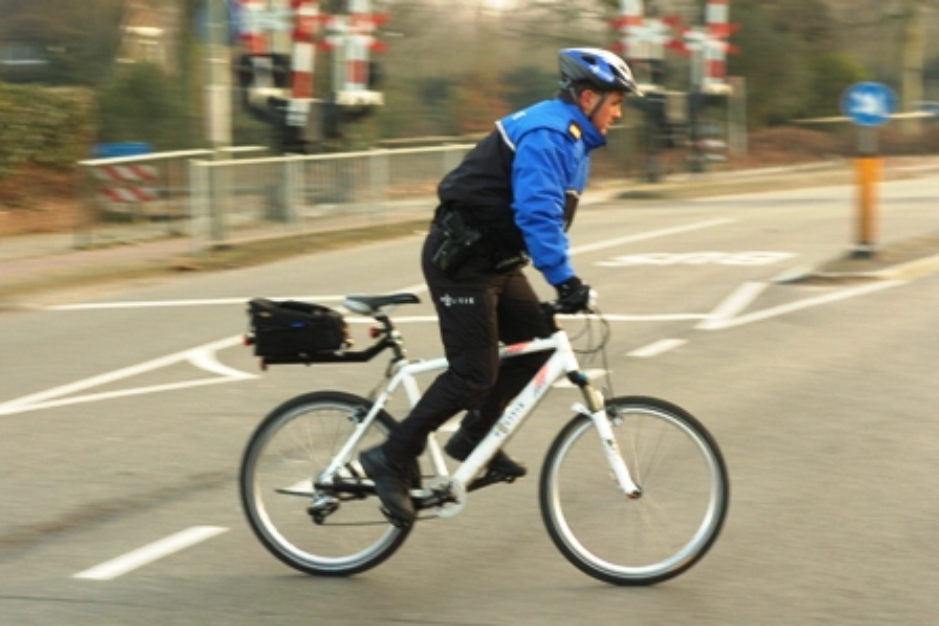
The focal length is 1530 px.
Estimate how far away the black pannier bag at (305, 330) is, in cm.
546.9
